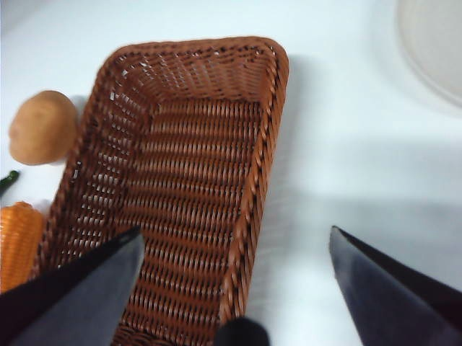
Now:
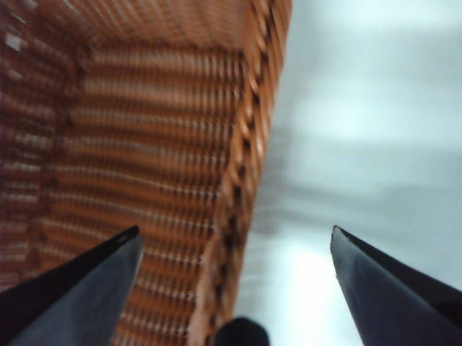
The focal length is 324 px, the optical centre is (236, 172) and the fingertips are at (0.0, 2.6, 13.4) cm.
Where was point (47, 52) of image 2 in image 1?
[129, 103]
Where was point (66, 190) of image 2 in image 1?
[132, 197]
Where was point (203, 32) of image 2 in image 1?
[235, 92]
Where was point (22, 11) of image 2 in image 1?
[119, 77]
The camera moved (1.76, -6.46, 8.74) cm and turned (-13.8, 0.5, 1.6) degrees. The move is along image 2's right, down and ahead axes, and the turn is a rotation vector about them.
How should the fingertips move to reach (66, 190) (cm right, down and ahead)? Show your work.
Same point in image 1: (132, 197)
Lens distortion: small
Without the rotation = (132, 197) rotated by (13.8, -0.5, -1.6) degrees = (128, 121)
Parallax in y = 121 - 190 = -69 px
Pixels from centre = 121 - 172 = -51 px
Depth = (focal length * move down - pixels from centre * move ahead) / parallax = (324 * (-6.46) - (-51) * 8.74) / (-69) = (-2093.04 - (-445.74)) / (-69) = -1647.3 / (-69) = 23.9 cm
Right of the camera = (x - centre x) * depth / focal length = (66 - 236) * 23.9 / 324 = -12.5 cm
Down from the camera = (y - centre y) * depth / focal length = (190 - 172) * 23.9 / 324 = 1.3 cm
Offset = (right, down, depth) - fingertips = (-12.5, 1.3, 23.9) - (0.0, 2.6, 13.4) = (-12.5, -1.3, 10.5) cm
If I closed now, would that point be between the fingertips? no
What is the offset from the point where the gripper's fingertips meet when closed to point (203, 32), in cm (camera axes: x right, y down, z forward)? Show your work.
Same point in image 1: (235, 92)
Lens distortion: small
Without the rotation = (235, 92) rotated by (13.8, -0.5, -1.6) degrees = (228, 2)
Parallax in y = 2 - 32 = -30 px
Pixels from centre = 2 - 172 = -170 px
Depth = (focal length * move down - pixels from centre * move ahead) / parallax = (324 * (-6.46) - (-170) * 8.74) / (-30) = (-2093.04 - (-1485.8)) / (-30) = -607.24 / (-30) = 20.2 cm
Right of the camera = (x - centre x) * depth / focal length = (203 - 236) * 20.2 / 324 = -2.1 cm
Down from the camera = (y - centre y) * depth / focal length = (32 - 172) * 20.2 / 324 = -8.7 cm
Offset = (right, down, depth) - fingertips = (-2.1, -8.7, 20.2) - (0.0, 2.6, 13.4) = (-2.1, -11.3, 6.8) cm
If I closed now, would that point be between the fingertips? no
